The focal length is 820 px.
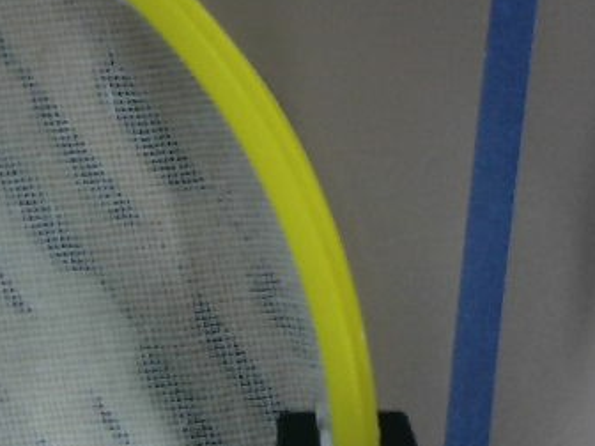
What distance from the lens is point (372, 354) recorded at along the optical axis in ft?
0.610

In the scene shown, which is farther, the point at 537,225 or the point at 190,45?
the point at 537,225

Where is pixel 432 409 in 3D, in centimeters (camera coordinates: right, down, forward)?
(3.0, 4.2, 18.7)

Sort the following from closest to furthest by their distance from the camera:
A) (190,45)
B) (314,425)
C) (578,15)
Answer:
(190,45), (314,425), (578,15)

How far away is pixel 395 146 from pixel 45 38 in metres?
0.077

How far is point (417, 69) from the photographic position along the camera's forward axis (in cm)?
17.8

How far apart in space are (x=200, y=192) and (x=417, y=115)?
0.052 metres

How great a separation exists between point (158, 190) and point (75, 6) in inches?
1.55

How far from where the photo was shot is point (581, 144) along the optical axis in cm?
18.0

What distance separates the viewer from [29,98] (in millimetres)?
163

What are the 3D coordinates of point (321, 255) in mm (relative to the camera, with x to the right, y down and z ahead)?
(4, 5, 131)

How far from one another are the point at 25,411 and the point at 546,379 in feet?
0.370

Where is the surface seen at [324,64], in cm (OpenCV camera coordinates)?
(0.6, -3.5, 17.8)

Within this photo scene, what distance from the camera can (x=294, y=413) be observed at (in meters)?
0.163

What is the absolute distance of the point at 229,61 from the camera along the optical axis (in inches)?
5.07

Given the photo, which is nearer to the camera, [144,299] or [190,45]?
[190,45]

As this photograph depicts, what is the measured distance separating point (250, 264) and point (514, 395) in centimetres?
7.0

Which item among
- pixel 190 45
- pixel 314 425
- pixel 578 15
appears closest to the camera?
pixel 190 45

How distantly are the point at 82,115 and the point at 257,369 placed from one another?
2.42 inches

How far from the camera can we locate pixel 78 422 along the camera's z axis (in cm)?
17.3

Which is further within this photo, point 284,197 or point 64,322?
point 64,322

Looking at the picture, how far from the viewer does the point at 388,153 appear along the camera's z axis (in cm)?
18.0

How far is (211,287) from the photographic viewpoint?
16.5cm
